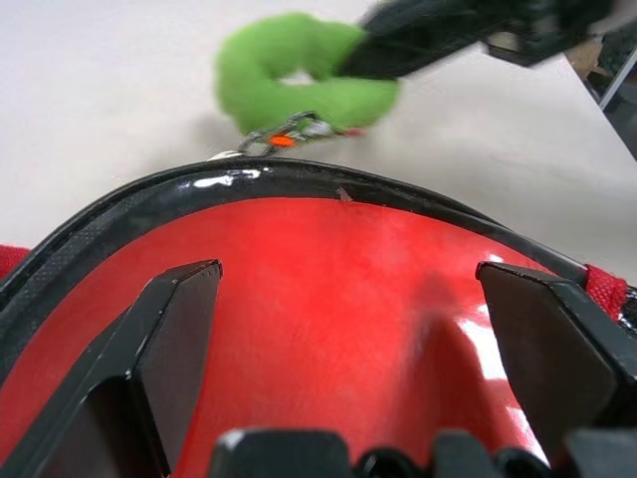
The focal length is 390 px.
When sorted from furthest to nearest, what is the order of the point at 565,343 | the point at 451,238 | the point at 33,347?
the point at 451,238 > the point at 33,347 > the point at 565,343

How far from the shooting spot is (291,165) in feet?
0.521

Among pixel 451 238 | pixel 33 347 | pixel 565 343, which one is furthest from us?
pixel 451 238

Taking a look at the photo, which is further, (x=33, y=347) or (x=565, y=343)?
(x=33, y=347)

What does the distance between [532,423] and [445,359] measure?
2.8 cm

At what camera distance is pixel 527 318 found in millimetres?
81

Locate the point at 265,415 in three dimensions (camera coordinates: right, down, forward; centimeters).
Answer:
(-1.3, 4.1, 9.2)

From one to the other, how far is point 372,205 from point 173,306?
98mm

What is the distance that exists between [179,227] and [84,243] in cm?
2.9

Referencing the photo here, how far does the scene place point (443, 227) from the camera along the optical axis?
0.476 ft

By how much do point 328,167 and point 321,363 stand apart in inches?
3.45

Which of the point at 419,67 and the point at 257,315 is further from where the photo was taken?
the point at 419,67

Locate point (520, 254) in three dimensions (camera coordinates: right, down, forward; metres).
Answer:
(0.070, 0.005, 0.135)

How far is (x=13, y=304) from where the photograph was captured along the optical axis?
0.099m

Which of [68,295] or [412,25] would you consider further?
[412,25]

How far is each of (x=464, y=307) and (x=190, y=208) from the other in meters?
0.097

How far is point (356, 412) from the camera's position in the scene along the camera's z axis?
95mm

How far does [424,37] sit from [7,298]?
16.4 centimetres

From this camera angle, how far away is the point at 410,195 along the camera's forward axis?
158 mm

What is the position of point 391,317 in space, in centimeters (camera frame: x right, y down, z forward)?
(2.1, 2.2, 11.4)

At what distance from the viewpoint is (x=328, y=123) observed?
165mm

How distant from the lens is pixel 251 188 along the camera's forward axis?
0.498 ft

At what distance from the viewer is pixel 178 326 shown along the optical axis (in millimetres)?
72
